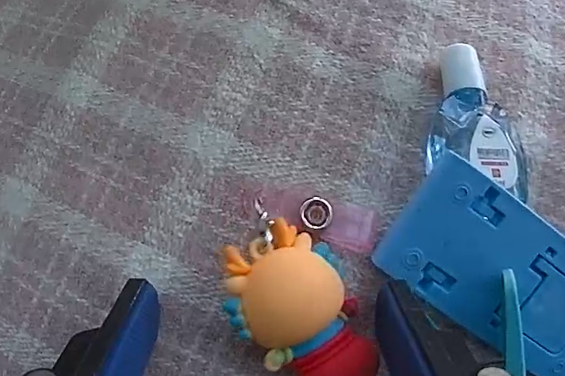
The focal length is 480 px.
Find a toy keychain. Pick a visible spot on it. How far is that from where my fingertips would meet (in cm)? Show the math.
Where the fingertips would meet: pixel (270, 295), depth: about 12.9 cm
Toy keychain: pixel (287, 303), depth: about 10.8 cm
Ahead = object depth - fingertip depth = 10.8 - 12.9 = -2.1 cm
Right of the fingertips: about 0.4 cm
Down from the fingertips: about -0.4 cm
Straight-line distance = sqrt(ahead^2 + right^2 + down^2) = sqrt((-2.1)^2 + 0.4^2 + (-0.4)^2) = 2.2 cm
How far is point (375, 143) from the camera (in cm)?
13.9
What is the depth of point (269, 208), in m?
0.133
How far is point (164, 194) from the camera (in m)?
0.134
